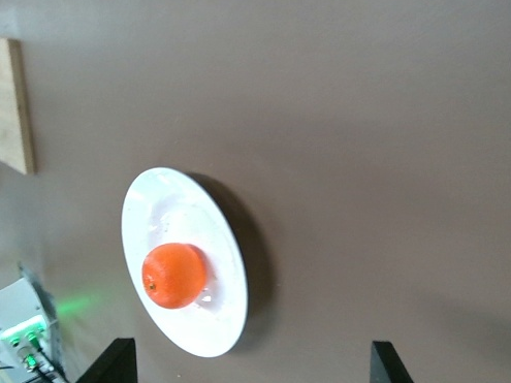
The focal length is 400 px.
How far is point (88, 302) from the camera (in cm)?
73.0
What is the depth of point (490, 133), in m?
0.251
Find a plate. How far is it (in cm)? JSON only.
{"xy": [167, 208], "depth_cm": 47.5}
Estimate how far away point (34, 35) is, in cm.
62.8
